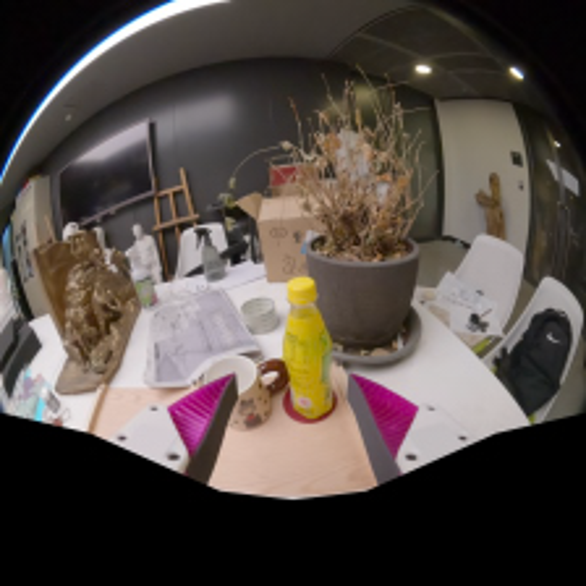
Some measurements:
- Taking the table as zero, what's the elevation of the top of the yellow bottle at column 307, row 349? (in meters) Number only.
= 0.227
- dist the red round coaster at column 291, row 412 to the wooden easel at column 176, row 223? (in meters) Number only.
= 2.305
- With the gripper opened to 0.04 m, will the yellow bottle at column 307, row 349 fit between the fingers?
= Nope.
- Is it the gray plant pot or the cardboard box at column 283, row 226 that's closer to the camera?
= gray plant pot
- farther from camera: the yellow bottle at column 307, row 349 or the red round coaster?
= red round coaster
